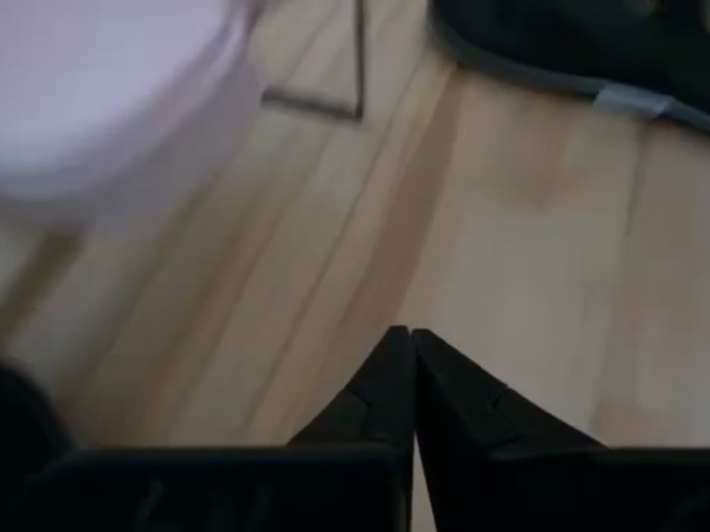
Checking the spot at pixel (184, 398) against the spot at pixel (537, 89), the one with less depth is the spot at pixel (184, 398).
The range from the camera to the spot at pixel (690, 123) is 12.7 inches.
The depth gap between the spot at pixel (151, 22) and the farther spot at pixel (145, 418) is 4.4 inches.
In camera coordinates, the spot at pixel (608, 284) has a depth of 10.4 inches.
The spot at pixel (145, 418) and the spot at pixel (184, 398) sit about 0.8 inches from each other.
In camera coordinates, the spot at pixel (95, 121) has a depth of 4.5 inches.
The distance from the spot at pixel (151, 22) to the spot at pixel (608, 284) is 9.9 inches.
